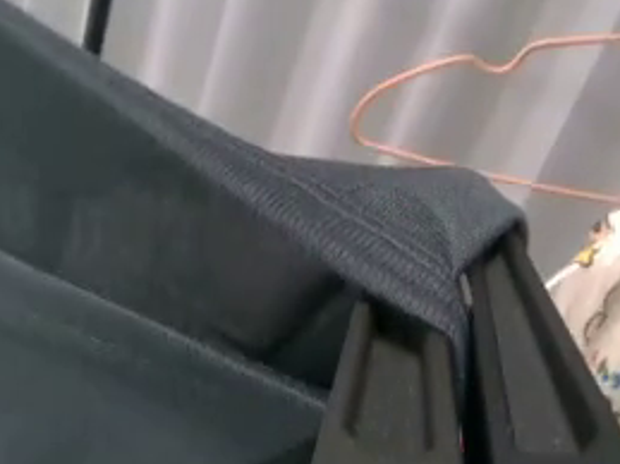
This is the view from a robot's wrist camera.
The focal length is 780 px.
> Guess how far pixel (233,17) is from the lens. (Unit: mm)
roughly 1480 mm
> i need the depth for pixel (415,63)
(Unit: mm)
roughly 1288 mm
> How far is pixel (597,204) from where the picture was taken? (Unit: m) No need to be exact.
roughly 1.14 m
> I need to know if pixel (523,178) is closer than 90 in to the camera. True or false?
true
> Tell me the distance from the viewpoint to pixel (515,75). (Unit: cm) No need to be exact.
roughly 119 cm
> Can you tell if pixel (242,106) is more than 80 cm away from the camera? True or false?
true
